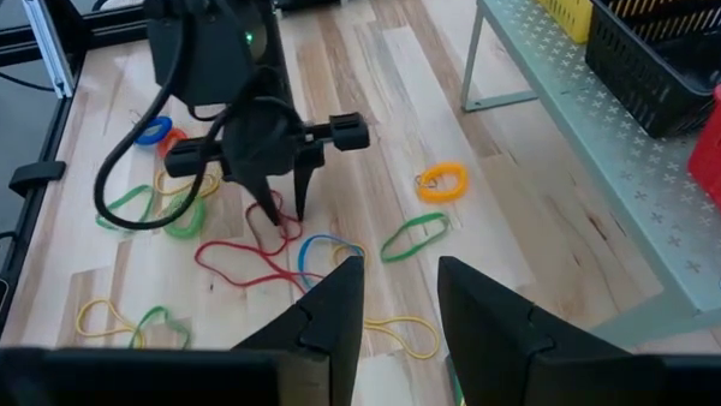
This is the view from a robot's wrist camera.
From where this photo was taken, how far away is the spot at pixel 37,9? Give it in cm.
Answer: 53.7 cm.
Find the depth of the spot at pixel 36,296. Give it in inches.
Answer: 15.2 in.
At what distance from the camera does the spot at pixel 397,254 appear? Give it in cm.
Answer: 37.9 cm.
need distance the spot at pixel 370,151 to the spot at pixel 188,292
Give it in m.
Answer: 0.242 m.
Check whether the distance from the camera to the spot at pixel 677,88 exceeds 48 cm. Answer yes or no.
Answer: No.
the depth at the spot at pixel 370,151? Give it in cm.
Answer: 45.3 cm.
